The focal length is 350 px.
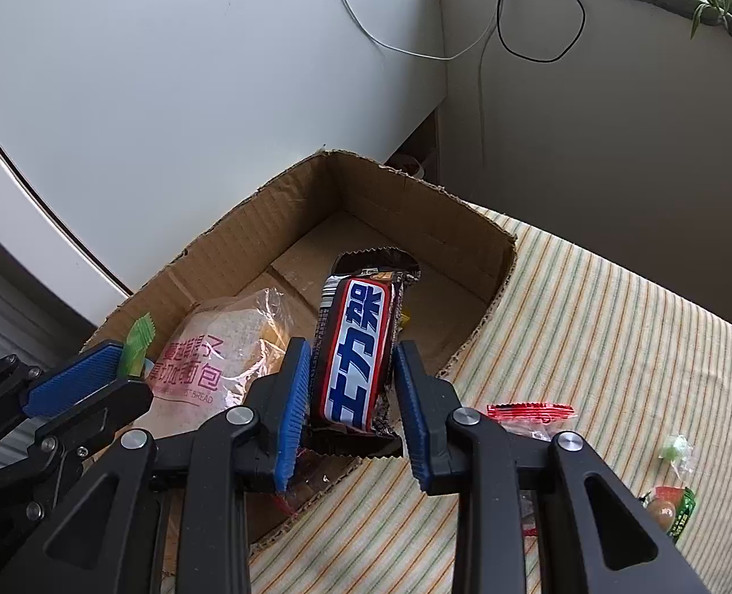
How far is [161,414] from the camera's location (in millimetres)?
157

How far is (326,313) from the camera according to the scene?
12.3cm

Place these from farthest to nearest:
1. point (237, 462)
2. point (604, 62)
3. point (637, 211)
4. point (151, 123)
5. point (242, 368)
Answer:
1. point (637, 211)
2. point (604, 62)
3. point (151, 123)
4. point (242, 368)
5. point (237, 462)

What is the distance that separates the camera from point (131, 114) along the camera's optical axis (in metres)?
0.184

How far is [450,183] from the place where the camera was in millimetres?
757

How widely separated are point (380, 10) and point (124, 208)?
1.238 feet

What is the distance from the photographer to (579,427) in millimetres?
174

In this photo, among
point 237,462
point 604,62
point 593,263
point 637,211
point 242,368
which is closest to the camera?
point 237,462

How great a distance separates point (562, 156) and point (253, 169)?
52.3 centimetres

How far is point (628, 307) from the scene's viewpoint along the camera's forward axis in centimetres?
20.3

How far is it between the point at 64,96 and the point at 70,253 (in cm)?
11.1

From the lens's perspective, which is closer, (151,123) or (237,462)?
(237,462)

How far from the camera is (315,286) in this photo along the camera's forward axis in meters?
0.248

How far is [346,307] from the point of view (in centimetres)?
12.1

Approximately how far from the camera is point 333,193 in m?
0.272

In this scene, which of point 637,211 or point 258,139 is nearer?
point 258,139

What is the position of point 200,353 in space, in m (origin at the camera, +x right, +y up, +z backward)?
(-0.082, -0.030, -0.162)

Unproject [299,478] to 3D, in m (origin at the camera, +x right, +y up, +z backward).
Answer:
(-0.034, -0.098, -0.169)

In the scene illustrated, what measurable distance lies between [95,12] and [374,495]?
0.346 meters

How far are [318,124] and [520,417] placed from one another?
13.60 inches

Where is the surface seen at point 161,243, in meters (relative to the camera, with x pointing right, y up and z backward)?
(-0.172, 0.042, -0.260)

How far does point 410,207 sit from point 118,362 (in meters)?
0.193

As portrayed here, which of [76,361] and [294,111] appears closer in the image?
[76,361]
